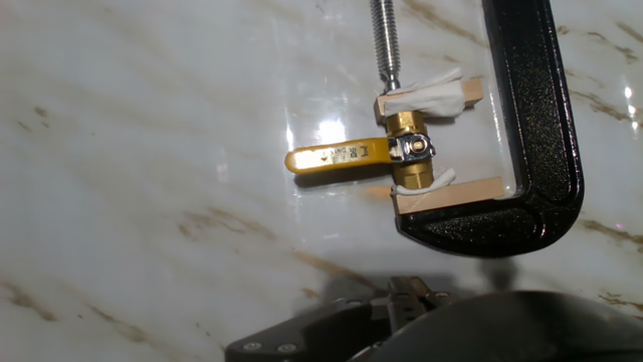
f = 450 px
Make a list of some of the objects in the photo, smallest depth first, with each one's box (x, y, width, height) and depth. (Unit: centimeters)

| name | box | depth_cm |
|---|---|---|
| white tissue | [384, 68, 81, 50] | 32.1 |
| white tissue | [393, 168, 63, 28] | 32.2 |
| wooden block | [394, 177, 110, 37] | 32.4 |
| wooden block | [374, 79, 110, 45] | 32.8 |
| black C-clamp | [396, 0, 188, 257] | 33.4 |

